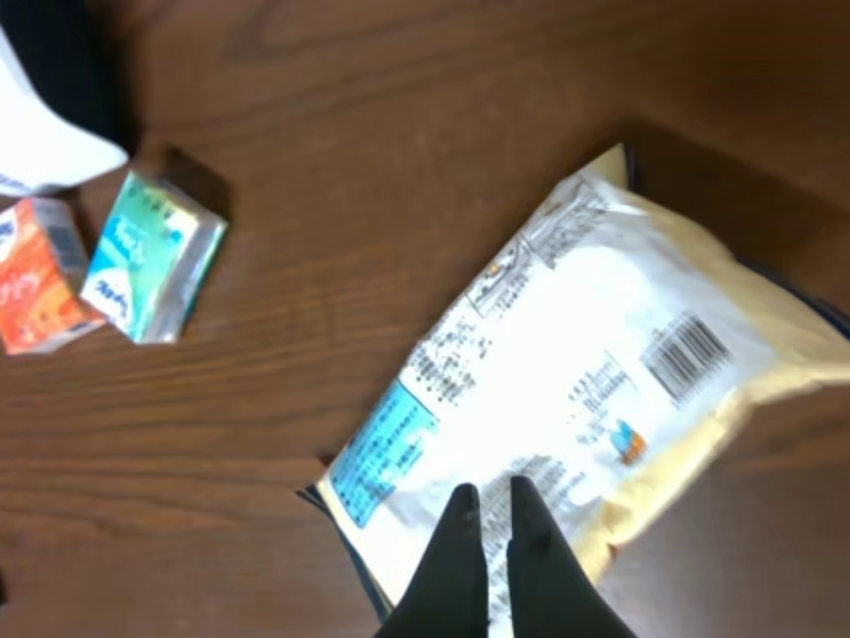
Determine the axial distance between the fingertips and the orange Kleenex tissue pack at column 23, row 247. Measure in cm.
21.9 cm
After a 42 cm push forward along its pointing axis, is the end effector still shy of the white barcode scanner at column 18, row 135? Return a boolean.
False
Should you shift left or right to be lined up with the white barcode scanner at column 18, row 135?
Left
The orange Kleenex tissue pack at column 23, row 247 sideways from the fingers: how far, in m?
Left by 0.244 m
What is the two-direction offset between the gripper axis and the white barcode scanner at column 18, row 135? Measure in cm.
Left by 22.0 cm, up by 3.7 cm
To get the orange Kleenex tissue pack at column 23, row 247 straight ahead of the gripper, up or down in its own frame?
Down
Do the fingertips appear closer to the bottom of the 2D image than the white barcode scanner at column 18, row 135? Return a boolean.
True
